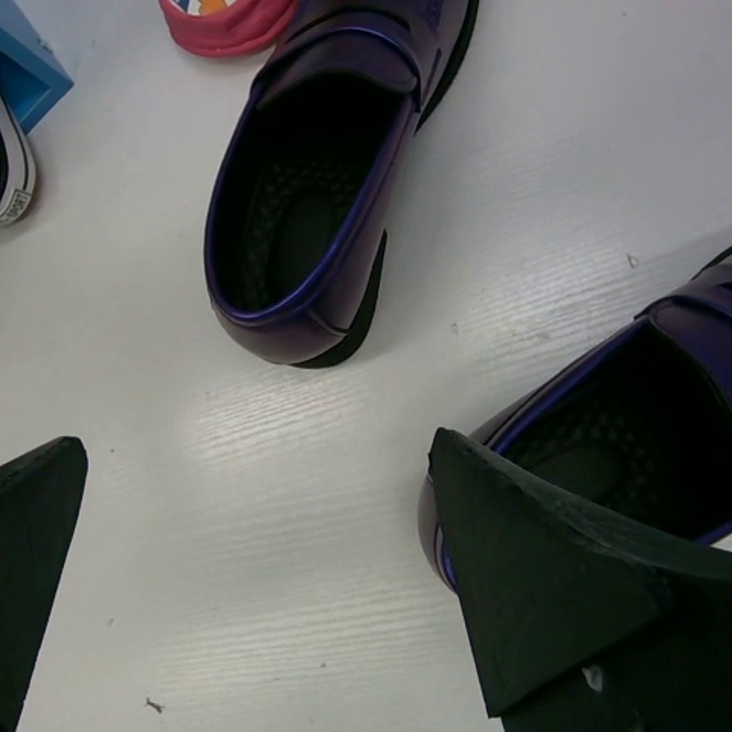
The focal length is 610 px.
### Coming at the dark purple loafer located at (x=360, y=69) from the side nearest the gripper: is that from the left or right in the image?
left

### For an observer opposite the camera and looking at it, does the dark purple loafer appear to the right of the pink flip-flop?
no

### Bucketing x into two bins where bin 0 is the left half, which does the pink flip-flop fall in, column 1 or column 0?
column 0

